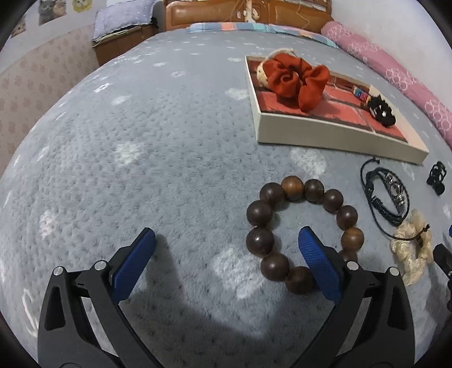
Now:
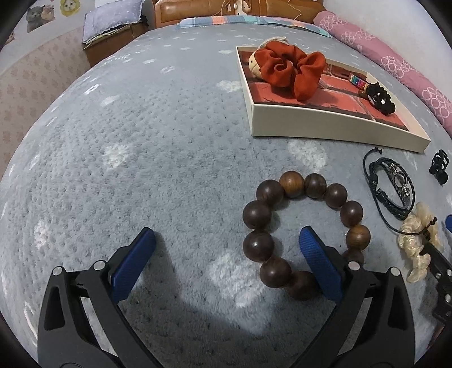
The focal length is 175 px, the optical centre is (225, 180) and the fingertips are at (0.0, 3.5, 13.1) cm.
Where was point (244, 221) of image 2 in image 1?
[247, 219]
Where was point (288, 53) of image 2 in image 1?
[294, 65]
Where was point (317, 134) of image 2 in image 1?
[318, 143]
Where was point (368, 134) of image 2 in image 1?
[367, 145]
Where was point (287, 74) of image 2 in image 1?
[292, 85]
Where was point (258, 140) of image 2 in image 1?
[263, 146]
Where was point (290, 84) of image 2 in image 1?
[295, 94]
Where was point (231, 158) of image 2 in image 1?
[237, 161]
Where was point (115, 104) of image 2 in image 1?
[127, 104]
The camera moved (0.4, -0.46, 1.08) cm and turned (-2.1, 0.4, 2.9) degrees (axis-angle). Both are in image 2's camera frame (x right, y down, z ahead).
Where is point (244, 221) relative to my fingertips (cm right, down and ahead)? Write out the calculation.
Same point in image 1: (247, 219)
Lens distortion: small
With the camera's turn undone = (247, 219) rotated by (2.1, -0.4, -2.9) degrees = (247, 211)
Parallax in y = 211 − 221 = -10 px
Pixels from centre = 211 − 180 = 31 px
Depth = (focal length × move down − pixels from centre × move ahead) / parallax = (175 × (-0.46) − 31 × 1.08) / (-10) = (-80.5 − 33.48) / (-10) = -113.98 / (-10) = 11.4 cm
Right of the camera = (x − centre x) × depth / focal length = (244 − 225) × 11.4 / 175 = 1.2 cm
Down from the camera = (y − centre y) × depth / focal length = (221 − 180) × 11.4 / 175 = 2.7 cm
Offset = (right, down, depth) − fingertips = (1.2, 2.7, 11.4) − (0.0, 3.5, 13.1) = (1.2, -0.8, -1.7) cm
Is that point where the fingertips would close? maybe
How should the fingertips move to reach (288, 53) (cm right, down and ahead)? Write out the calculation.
Same point in image 1: (294, 65)
Lens distortion: too large to triangulate
Depth ≈ 16.8 cm
Right of the camera ≈ 7.9 cm
Down from the camera ≈ -16.1 cm
Offset = (right, down, depth) − fingertips = (7.9, -16.1, 16.8) − (0.0, 3.5, 13.1) = (7.9, -19.6, 3.7) cm
Is that point where the fingertips would close? no
